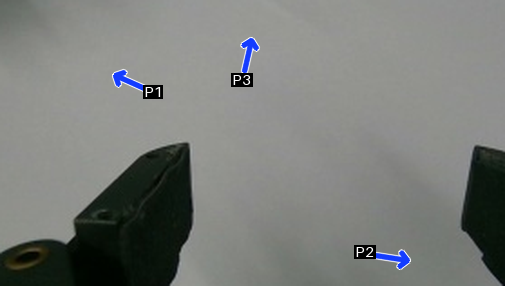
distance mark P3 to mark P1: 9 centimetres
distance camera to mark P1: 25 centimetres
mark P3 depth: 25 centimetres
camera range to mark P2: 16 centimetres
